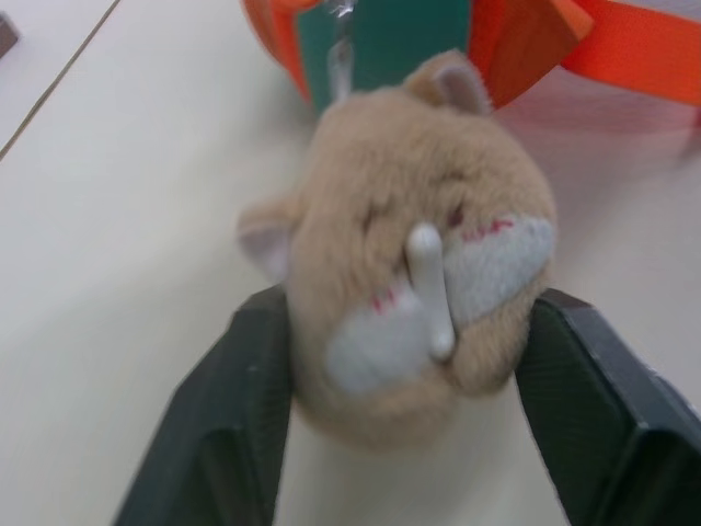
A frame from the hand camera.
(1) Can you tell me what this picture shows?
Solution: A small tan plush animal with whitish patches is between two dark gripper fingers, with orange and green objects behind it.
(2) Distance of the point at (333, 292) from the lens?
Solution: 0.08 m
(3) Camera-to-small tan plush bear at pixel (410, 256) range?
Solution: 0.08 m
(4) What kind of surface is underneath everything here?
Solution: A smooth, off-white surface
